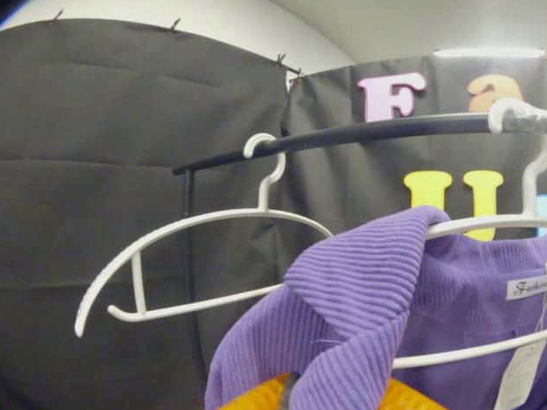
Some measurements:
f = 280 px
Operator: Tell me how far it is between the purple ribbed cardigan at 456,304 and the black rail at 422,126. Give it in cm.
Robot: 14.8 centimetres
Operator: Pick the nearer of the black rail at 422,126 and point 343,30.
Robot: The black rail at 422,126
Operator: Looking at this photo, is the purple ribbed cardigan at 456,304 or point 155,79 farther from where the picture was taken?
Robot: Point 155,79
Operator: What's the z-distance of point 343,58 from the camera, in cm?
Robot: 251.2 centimetres
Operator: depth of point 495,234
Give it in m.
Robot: 0.632 metres
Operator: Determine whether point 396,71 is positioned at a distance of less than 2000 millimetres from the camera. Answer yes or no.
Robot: Yes
